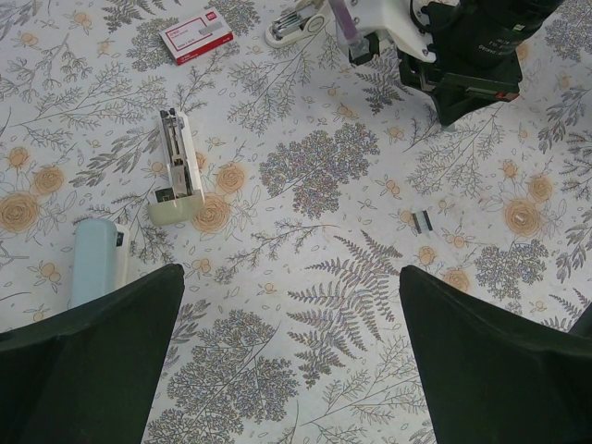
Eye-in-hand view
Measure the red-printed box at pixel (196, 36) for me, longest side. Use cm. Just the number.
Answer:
6.8
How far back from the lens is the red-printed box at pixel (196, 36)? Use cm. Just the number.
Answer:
37.9
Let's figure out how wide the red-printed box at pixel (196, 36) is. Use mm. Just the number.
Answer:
40
